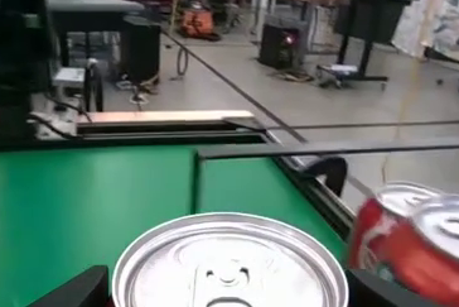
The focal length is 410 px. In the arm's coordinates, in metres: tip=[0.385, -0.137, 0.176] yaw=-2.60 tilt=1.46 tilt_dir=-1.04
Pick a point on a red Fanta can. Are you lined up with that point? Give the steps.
Red Fanta can: at (222, 301)
Spot straight below the gripper: (230, 285)
Offset right in the picture ≈ -0.004 m
Offset up in the picture ≈ -0.017 m
Picture right, in the arm's axes = (cos(yaw), sin(yaw)) = (cos(-2.60), sin(-2.60)) = (-0.857, -0.516)
Picture up, in the arm's axes = (-sin(yaw), cos(yaw)) = (0.516, -0.857)
Move = offset right × picture right + offset up × picture up = -0.004 × (-0.857, -0.516) + (-0.017) × (0.516, -0.857) = (-0.005, 0.017) m
Target = tip + move = (0.385, -0.137) + (-0.005, 0.017) = (0.380, -0.120) m
Length of the move = √((-0.005)² + 0.017²) = 0.018 m
Lined up (within 0.02 m)? 0.018 < 0.02, so yes
